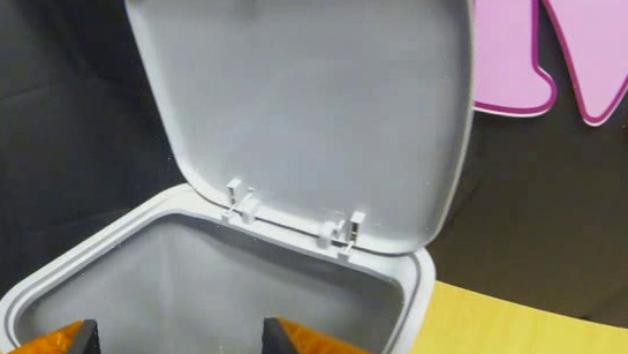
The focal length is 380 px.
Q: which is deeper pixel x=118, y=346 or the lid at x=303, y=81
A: Pixel x=118, y=346 sits farther back.
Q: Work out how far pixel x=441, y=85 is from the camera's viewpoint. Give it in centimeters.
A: 15.9 centimeters.
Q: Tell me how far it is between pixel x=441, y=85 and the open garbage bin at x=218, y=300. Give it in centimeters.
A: Somewhere around 29.4 centimeters.
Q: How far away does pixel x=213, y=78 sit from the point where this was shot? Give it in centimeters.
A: Estimated at 21.5 centimeters.
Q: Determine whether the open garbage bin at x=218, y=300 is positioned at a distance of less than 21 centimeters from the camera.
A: no
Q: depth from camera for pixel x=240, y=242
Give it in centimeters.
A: About 28.6 centimeters.
